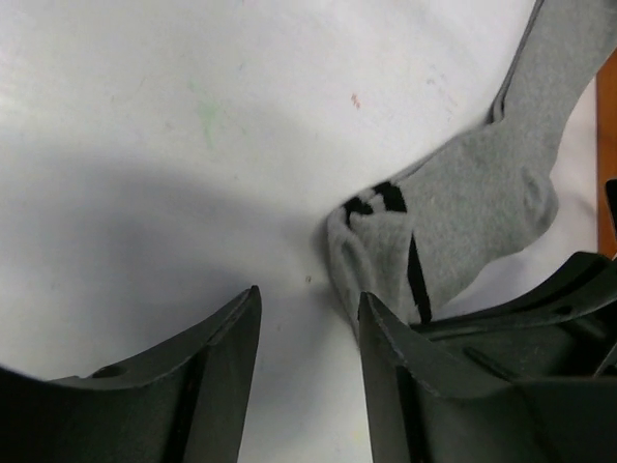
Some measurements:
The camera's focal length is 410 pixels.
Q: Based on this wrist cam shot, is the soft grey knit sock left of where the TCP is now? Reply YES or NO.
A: NO
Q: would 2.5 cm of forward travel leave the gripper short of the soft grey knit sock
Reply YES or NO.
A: YES
